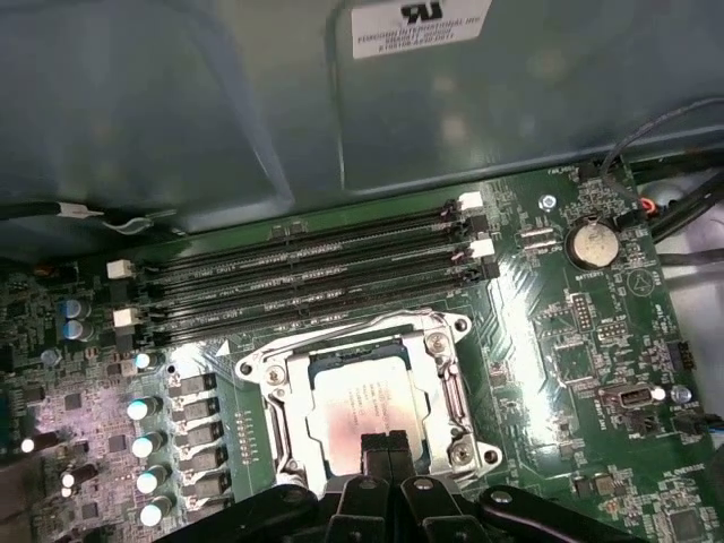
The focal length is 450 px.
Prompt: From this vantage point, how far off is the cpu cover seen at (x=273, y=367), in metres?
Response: From the viewpoint of this photo, the cpu cover seen at (x=273, y=367) is 0.186 metres away.

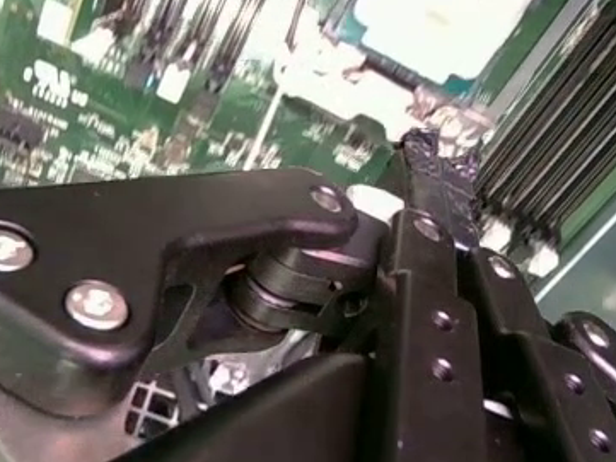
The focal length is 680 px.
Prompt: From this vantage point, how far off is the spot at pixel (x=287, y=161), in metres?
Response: From the viewpoint of this photo, the spot at pixel (x=287, y=161) is 0.234 metres away.

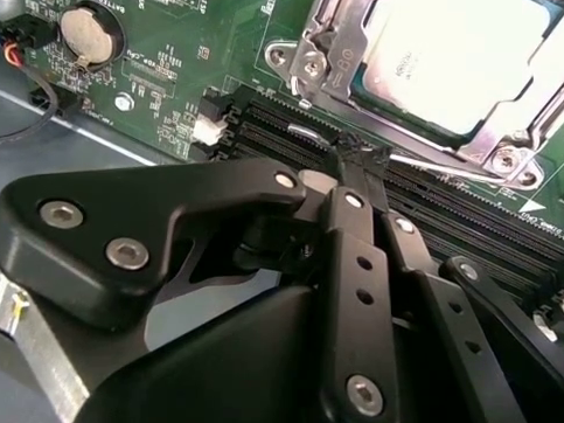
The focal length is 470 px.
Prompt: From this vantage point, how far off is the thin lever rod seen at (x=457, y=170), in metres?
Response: From the viewpoint of this photo, the thin lever rod seen at (x=457, y=170) is 0.158 metres away.

